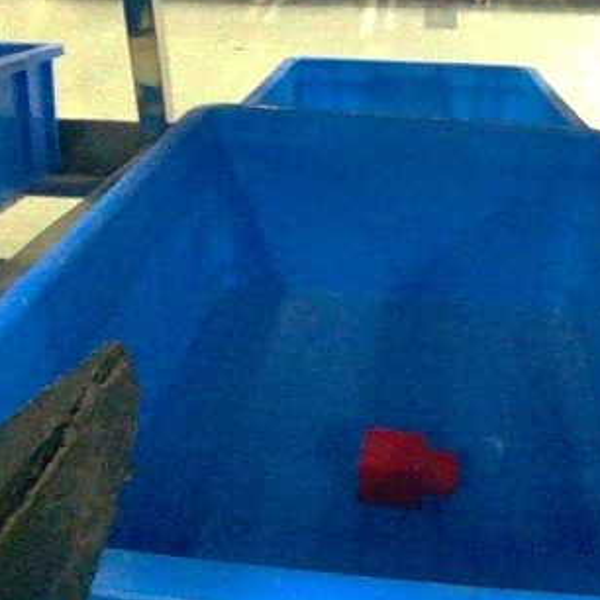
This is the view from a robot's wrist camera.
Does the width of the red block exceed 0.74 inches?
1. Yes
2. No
1. Yes
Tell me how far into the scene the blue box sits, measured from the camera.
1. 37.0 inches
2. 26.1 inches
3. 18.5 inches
2. 26.1 inches
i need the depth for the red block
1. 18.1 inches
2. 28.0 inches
1. 18.1 inches
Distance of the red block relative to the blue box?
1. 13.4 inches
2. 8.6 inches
2. 8.6 inches
